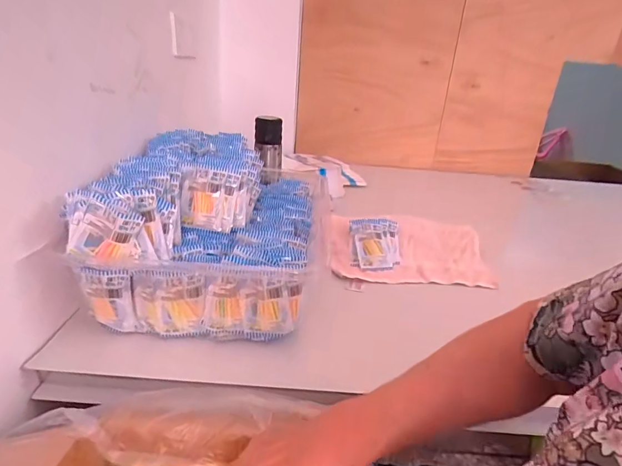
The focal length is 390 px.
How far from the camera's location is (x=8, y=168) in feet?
3.15

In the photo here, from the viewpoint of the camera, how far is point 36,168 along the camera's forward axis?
3.185 ft

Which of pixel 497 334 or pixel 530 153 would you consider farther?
pixel 530 153

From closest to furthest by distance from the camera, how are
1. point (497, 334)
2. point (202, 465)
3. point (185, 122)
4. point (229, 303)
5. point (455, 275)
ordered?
point (497, 334) → point (202, 465) → point (229, 303) → point (455, 275) → point (185, 122)

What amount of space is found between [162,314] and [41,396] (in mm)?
174

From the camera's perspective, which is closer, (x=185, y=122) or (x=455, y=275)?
(x=455, y=275)

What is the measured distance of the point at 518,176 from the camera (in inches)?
61.46

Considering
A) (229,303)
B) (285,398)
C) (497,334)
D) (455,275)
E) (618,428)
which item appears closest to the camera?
(618,428)

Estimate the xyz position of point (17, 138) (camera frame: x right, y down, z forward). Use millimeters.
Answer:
(-693, -224, 925)

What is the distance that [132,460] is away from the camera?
0.37 meters

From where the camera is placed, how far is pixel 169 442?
0.37 metres

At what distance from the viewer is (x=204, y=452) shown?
38.1 centimetres

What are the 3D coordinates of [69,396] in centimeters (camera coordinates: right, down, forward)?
(-30.3, 20.6, 49.1)

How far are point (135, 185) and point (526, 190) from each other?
4.505 feet

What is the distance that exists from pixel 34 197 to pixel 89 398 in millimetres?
723

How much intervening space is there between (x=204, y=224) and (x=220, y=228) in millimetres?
26

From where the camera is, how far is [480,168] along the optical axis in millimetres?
1576

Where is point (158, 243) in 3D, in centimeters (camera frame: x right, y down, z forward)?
(-19.3, 1.3, 49.5)

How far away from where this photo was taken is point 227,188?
0.61 m

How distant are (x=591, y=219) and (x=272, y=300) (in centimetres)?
156.5

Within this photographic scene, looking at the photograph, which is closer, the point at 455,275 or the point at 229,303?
the point at 229,303

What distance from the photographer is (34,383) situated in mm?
489

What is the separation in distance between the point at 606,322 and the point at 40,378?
59.8 cm
